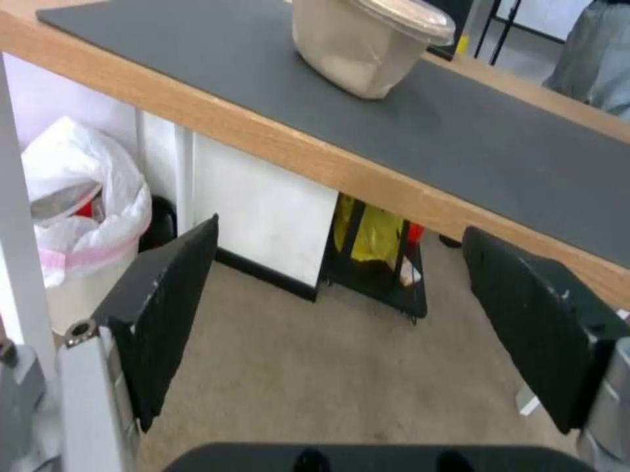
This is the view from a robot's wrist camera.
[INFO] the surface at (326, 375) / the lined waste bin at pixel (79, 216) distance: 0.76 m
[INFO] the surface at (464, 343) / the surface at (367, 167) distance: 1.26 m
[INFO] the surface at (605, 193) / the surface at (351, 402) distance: 0.83 m
